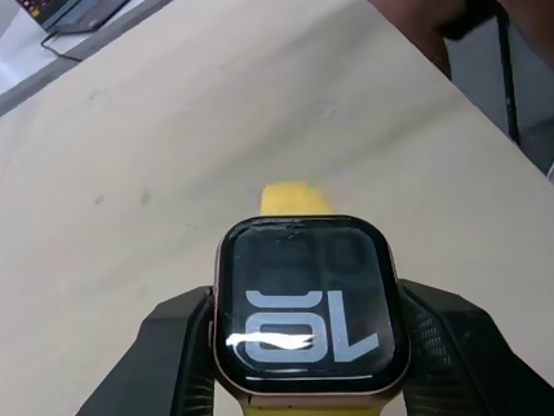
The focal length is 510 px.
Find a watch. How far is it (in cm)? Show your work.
Pixel: (307, 331)
Endpoints: (216, 372), (404, 372)
Apparent size = 404 - 216 = 188 px
Actual size ≈ 3.0 cm
Distance from the camera = focal length × actual size / apparent size = 510 × 3.0 / 188 = 8.1 cm
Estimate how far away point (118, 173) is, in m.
0.407
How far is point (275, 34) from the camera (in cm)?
43.8
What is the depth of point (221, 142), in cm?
35.8
